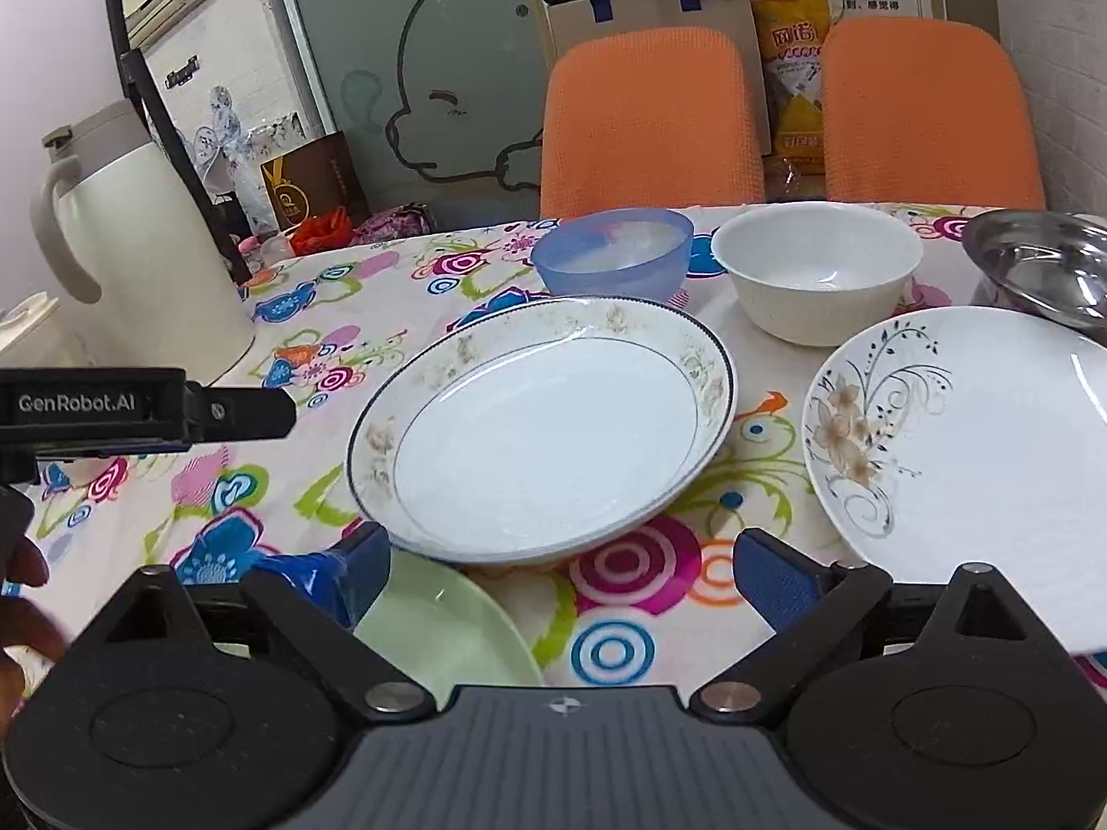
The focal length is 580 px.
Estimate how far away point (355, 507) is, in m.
0.26
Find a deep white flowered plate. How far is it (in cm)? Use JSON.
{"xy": [530, 438], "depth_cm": 27.4}
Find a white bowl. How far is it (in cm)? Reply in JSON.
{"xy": [817, 271], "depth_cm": 32.4}
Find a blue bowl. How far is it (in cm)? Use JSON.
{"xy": [633, 233], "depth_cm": 38.3}
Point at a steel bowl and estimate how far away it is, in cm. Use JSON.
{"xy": [1051, 250], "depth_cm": 24.7}
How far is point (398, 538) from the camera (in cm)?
20.4
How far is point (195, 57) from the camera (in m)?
1.54
